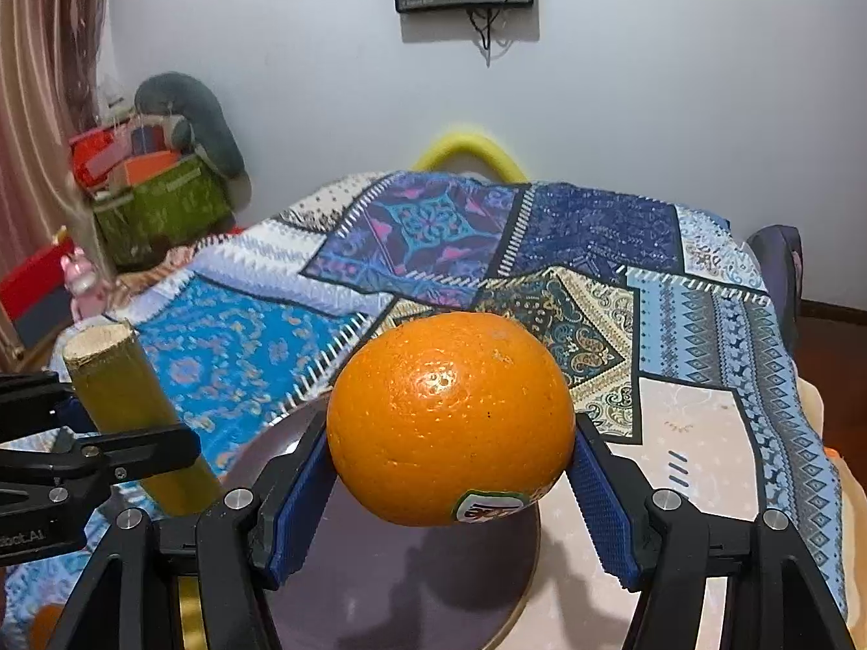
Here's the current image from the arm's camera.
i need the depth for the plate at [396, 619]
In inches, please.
6.3 in
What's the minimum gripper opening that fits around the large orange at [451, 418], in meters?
0.063 m
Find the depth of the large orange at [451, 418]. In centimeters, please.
8.5 cm
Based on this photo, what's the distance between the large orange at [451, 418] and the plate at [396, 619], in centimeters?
15.2 cm
